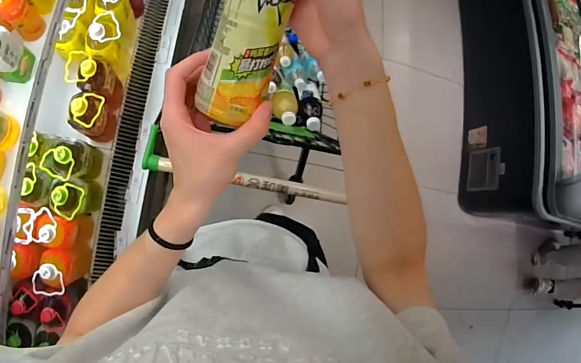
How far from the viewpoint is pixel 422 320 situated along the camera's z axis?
0.345 metres

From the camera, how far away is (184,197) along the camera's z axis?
36.1cm

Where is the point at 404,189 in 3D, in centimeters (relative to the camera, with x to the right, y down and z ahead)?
(12.1, 0.8, 39.1)

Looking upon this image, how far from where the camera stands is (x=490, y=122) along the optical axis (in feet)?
6.446

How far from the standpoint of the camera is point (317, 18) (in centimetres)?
32.1

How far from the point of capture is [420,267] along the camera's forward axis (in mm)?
415

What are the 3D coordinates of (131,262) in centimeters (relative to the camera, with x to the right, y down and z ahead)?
(-16.4, 8.7, 37.5)

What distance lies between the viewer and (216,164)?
1.131ft

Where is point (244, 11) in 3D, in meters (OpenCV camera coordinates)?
(-0.032, -0.141, 0.298)

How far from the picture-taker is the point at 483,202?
1821 millimetres

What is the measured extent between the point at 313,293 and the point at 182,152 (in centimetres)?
22.3

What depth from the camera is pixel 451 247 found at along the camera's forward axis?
1.975 metres

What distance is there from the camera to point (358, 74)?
1.100 ft
